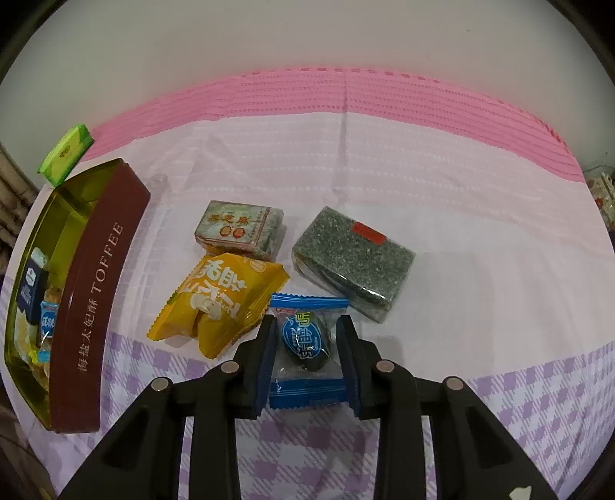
| 3D distance between the spot at 199,126 and the spot at 127,400 | 29.1 centimeters |
| range to the spot at 176,147 | 22.0 centimeters |
| range to the spot at 280,375 | 9.8 centimeters |
| depth of the spot at 245,264 | 12.1 centimeters |
| the spot at 322,457 observed depth | 9.6 centimeters |
| more distant: the spot at 199,126 or the spot at 127,400 | The spot at 199,126 |
